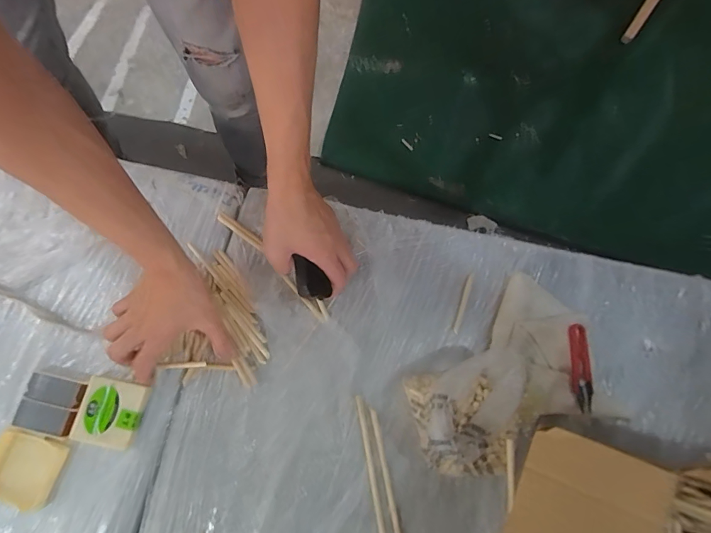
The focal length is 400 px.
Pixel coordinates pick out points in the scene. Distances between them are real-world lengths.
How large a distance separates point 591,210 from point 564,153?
7.32 inches

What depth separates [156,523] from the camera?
0.463m

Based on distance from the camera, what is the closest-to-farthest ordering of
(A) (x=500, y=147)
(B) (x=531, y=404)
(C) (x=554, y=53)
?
(B) (x=531, y=404) → (A) (x=500, y=147) → (C) (x=554, y=53)

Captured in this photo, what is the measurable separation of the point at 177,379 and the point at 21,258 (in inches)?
10.58

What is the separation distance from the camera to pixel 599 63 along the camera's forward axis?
53.29 inches

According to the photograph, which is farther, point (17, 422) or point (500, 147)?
point (500, 147)

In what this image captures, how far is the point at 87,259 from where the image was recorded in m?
0.539

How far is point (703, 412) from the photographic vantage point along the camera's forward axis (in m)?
0.488

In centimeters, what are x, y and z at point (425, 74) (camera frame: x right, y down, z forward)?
(21.6, -59.3, 124.7)

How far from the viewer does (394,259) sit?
55.1 centimetres

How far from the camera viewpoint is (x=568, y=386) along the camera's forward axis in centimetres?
49.0

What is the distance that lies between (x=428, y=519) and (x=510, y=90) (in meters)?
1.226

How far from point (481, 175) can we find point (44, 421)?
109.9cm

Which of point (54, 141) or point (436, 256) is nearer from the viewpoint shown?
point (54, 141)

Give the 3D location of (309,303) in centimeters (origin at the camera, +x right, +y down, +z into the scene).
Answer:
(-5.9, 4.8, 52.3)

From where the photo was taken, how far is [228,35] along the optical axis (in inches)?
21.57

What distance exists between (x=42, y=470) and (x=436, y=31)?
142.2 centimetres

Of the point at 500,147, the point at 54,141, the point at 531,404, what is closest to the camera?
the point at 54,141

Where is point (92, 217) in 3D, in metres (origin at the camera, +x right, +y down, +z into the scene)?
(-0.226, -0.042, 0.349)

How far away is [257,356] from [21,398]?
0.931 feet

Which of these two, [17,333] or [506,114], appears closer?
[17,333]

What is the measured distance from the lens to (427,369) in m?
0.508

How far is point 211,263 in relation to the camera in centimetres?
54.3
